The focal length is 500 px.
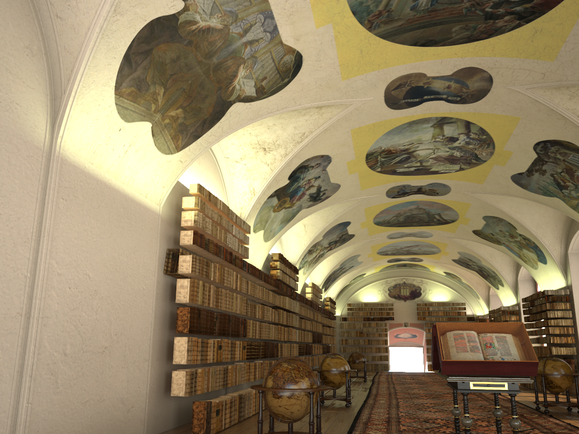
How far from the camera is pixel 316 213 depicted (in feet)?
65.9

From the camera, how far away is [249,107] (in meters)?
10.2

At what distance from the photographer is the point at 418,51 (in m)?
10.2

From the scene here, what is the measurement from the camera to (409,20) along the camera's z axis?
30.3 ft

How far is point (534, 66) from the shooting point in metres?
10.4

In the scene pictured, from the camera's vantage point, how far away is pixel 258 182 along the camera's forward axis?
1368 centimetres

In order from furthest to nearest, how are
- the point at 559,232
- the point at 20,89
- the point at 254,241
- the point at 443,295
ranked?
the point at 443,295 → the point at 559,232 → the point at 254,241 → the point at 20,89

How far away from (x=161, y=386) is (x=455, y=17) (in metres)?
8.80

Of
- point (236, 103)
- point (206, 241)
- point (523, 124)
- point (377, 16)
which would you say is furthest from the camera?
point (523, 124)

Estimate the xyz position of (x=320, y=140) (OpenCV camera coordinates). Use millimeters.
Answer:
(829, -2275, 13250)

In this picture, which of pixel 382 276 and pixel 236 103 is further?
pixel 382 276

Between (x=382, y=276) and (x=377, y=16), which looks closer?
(x=377, y=16)

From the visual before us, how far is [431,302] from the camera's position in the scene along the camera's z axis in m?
37.0

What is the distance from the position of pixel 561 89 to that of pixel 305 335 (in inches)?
585

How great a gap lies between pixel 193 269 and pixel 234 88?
11.5ft

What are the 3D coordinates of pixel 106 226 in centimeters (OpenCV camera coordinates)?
(-281, 0, 769)

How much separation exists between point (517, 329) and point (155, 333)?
6204mm

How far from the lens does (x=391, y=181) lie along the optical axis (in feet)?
59.2

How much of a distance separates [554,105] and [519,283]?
1755 cm

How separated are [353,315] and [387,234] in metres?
12.3

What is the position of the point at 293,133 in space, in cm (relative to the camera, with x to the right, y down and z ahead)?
(11, -237, 1266)

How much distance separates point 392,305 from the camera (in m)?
36.7

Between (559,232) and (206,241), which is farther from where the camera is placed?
(559,232)
